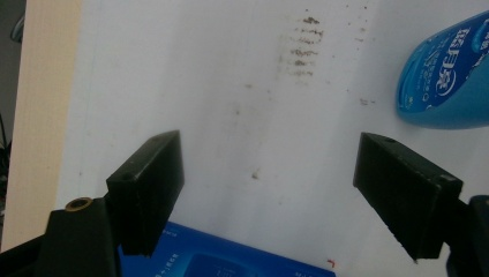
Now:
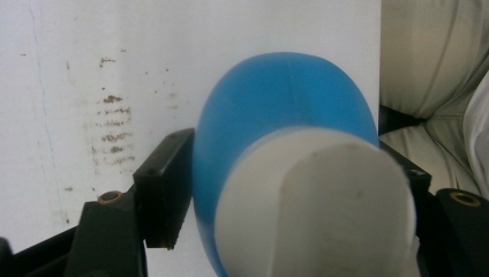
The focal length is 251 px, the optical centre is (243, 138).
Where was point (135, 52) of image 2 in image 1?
out of view
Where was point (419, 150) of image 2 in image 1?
out of view
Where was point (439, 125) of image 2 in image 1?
out of view
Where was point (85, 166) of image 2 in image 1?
[269, 70]
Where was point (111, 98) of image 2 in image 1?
[310, 20]
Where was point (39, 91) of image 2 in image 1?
[254, 0]
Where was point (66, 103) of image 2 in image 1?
[272, 15]
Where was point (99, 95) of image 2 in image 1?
[301, 14]
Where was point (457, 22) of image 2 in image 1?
out of view
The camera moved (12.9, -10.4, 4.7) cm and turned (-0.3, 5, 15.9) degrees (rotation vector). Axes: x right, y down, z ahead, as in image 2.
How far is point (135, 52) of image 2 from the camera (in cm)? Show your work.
In image 1: out of view, so can't triangulate
Depth ≈ 21.6 cm
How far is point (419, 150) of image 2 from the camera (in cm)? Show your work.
In image 1: out of view, so can't triangulate
Depth ≈ 36.1 cm
